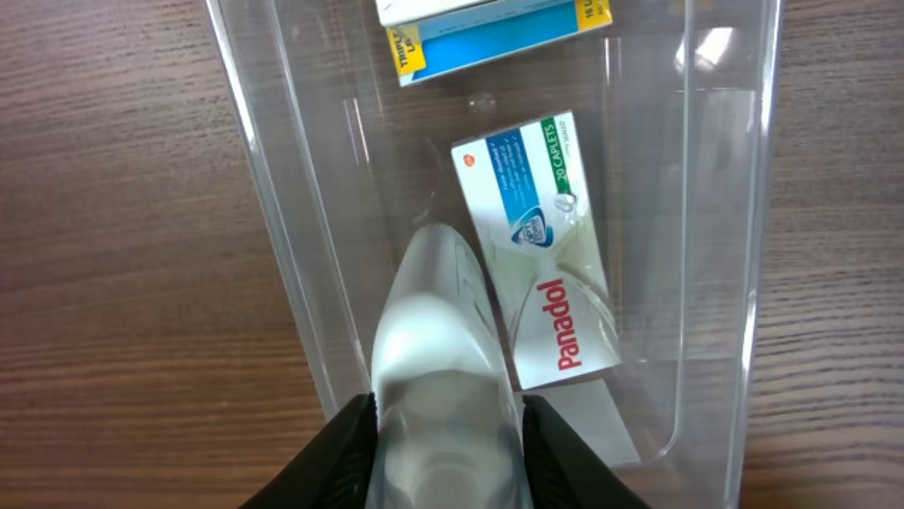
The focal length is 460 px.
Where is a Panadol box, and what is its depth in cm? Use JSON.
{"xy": [519, 167], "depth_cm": 18.8}
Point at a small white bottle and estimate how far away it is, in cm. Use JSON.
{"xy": [449, 460], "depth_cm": 8.1}
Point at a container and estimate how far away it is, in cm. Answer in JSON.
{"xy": [664, 78], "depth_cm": 20.3}
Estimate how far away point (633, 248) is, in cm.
23.0
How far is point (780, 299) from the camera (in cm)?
23.7
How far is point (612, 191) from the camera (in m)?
0.221
